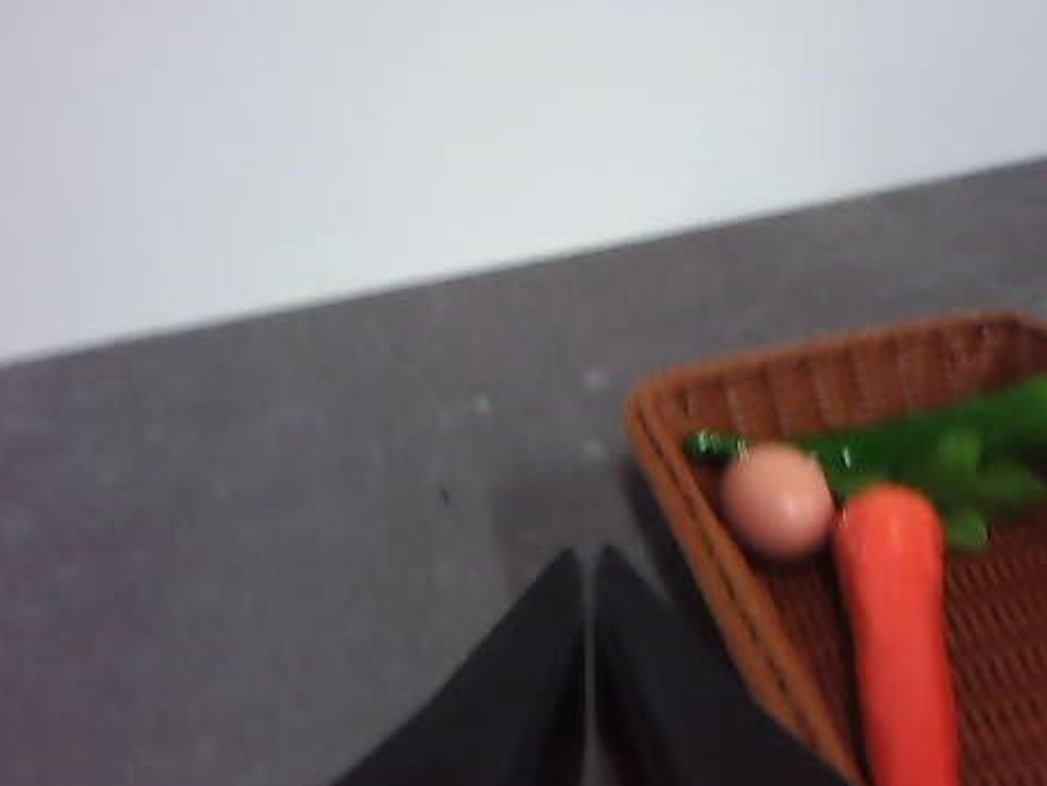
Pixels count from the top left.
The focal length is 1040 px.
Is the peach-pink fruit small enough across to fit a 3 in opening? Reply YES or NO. YES.
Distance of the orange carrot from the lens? 12.6 in.
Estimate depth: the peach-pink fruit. 15.4 in.
